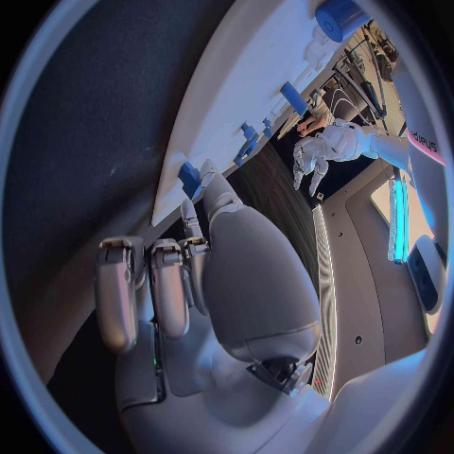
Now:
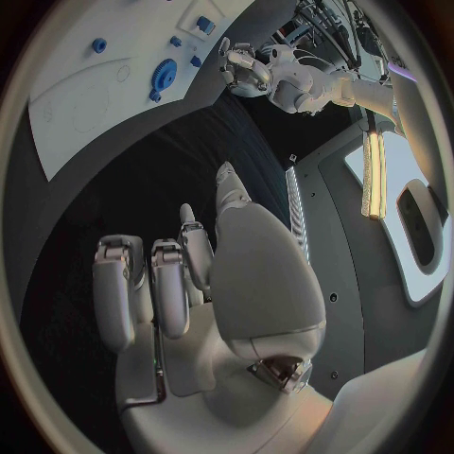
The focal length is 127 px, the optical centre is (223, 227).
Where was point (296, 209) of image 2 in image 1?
[323, 248]
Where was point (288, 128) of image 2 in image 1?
hidden
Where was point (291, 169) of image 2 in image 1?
[319, 208]
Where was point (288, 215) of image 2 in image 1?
[316, 255]
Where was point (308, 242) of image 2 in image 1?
[336, 284]
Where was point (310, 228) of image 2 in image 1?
[338, 270]
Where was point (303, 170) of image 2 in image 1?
[330, 209]
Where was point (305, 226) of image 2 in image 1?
[333, 267]
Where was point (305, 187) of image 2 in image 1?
[332, 227]
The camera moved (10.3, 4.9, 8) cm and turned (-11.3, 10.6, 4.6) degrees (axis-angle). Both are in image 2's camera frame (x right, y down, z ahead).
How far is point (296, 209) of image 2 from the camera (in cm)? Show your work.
Match in image 1: (323, 248)
Lens distortion: too large to triangulate
Estimated depth: about 191.8 cm
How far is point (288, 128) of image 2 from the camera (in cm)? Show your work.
Match in image 1: hidden, so can't triangulate
Estimated depth: about 217.2 cm
